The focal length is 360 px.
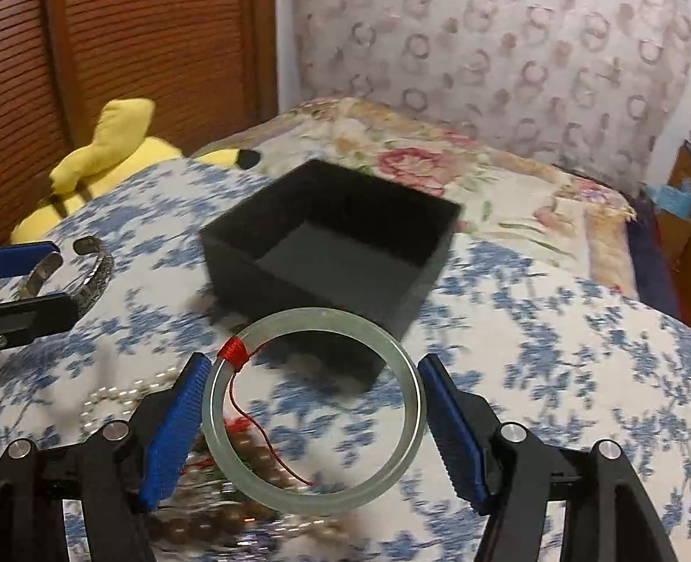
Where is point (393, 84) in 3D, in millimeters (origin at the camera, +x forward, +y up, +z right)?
(1830, 1118, 296)

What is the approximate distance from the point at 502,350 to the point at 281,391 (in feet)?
0.472

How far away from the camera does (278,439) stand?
0.565ft

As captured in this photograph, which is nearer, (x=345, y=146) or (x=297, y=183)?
(x=297, y=183)

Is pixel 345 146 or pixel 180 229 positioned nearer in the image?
pixel 180 229

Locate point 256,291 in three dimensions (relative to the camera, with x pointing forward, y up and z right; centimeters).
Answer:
(20.1, -0.6, -5.1)

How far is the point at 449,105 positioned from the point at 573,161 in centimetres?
77.9

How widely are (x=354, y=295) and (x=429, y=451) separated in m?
0.120

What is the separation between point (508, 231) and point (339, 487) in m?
0.812

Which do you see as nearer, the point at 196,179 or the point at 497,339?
the point at 497,339

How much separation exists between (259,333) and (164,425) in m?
0.048

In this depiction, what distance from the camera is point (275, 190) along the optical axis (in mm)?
254

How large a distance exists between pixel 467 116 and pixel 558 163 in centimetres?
58.1

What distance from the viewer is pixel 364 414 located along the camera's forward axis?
18.7 centimetres

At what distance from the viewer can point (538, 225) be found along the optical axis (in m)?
0.859

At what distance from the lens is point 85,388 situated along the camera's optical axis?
176 millimetres

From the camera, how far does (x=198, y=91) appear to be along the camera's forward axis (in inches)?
37.71

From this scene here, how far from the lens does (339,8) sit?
1627 millimetres

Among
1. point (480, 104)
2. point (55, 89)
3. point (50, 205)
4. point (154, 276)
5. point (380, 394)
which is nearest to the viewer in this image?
point (380, 394)

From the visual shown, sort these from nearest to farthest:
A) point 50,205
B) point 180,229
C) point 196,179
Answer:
point 180,229 < point 196,179 < point 50,205

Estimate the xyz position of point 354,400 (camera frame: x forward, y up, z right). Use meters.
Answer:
(0.192, -0.067, 0.006)

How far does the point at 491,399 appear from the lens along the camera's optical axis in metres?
0.195

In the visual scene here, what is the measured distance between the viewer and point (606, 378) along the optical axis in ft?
0.659
